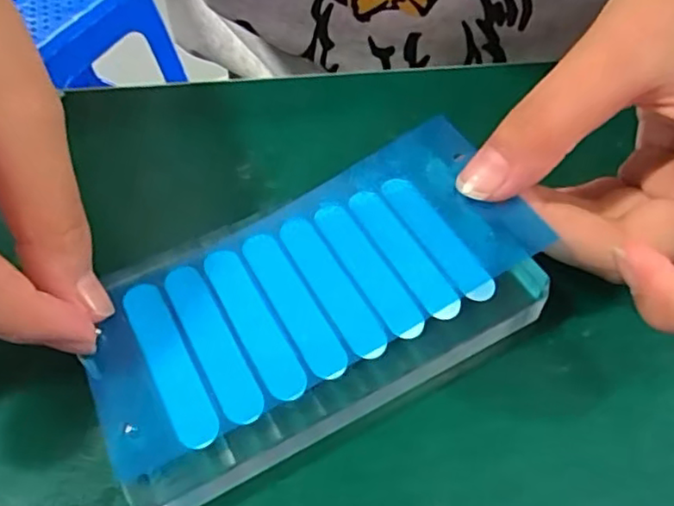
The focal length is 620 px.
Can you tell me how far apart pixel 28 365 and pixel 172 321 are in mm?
42

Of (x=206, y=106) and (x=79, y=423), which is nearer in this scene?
(x=79, y=423)

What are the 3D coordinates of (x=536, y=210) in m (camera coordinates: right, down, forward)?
(0.054, -0.011, 0.167)

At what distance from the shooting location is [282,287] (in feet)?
0.588

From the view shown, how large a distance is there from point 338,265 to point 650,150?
0.339ft

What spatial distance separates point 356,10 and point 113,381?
19.1 centimetres

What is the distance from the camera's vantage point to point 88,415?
0.165 metres

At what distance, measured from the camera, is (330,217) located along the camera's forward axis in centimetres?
19.3

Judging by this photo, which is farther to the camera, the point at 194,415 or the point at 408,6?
the point at 408,6

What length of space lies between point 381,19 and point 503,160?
0.139m

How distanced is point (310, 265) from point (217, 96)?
0.310 feet

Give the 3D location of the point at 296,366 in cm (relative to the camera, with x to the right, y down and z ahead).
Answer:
(-1.0, 2.9, 16.3)

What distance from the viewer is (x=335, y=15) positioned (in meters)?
0.272

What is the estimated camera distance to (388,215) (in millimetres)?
193

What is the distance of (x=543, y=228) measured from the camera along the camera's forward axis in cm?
16.4

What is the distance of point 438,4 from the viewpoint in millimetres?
274

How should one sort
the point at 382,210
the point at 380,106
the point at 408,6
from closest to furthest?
the point at 382,210 < the point at 380,106 < the point at 408,6

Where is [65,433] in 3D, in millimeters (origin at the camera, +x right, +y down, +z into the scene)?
(-70, 47, 163)

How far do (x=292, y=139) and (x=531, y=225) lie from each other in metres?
0.095

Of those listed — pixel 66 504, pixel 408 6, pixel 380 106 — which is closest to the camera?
pixel 66 504

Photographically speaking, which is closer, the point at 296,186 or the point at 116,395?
the point at 116,395

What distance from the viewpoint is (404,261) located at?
0.183 m

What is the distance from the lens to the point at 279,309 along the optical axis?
6.85 inches
